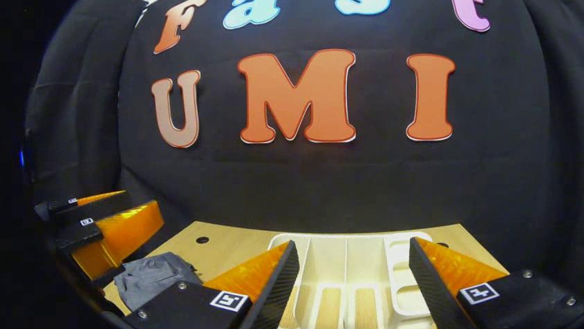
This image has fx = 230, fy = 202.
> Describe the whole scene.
A light wooden table holds a white tray with several compartments and a crumpled grey item on the left. Behind it hangs a dark cloth backdrop decorated with colourful letters. Black gripper parts with orange panels and printed markers reach in from the lower edges, and another similar device is visible at the left.
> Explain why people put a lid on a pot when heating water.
A lid traps heat and steam, so the water boils faster and uses less energy.
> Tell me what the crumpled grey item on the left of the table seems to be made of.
It seems to be made of soft fabric.
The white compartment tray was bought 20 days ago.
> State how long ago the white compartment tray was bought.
20 days ago
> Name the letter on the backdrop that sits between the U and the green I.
The letter between them is M, but the I is orange, not green.
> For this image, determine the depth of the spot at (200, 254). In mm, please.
692 mm
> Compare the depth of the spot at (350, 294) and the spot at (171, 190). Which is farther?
the spot at (171, 190)
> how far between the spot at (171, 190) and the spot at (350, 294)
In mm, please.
824 mm
